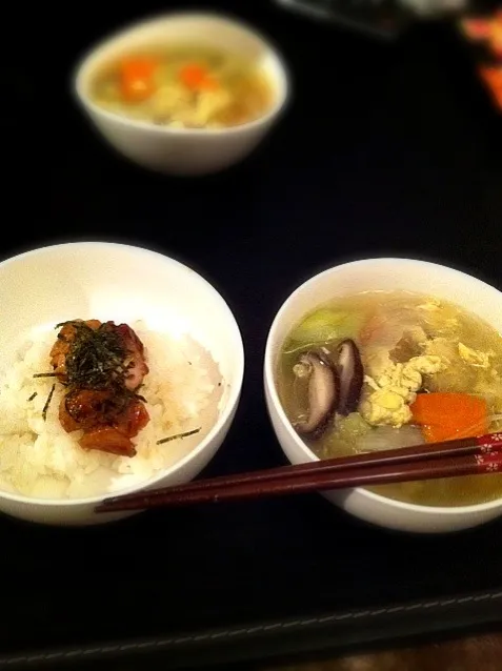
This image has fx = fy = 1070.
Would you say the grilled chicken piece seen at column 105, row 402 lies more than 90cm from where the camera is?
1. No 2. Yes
1.

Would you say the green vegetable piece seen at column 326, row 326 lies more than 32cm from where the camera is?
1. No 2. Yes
2.

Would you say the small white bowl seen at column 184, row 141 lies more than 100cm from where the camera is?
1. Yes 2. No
2.

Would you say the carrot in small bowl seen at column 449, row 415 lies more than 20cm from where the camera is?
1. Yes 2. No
1.

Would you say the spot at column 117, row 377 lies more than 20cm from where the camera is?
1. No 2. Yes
2.

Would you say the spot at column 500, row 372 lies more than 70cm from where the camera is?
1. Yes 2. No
2.

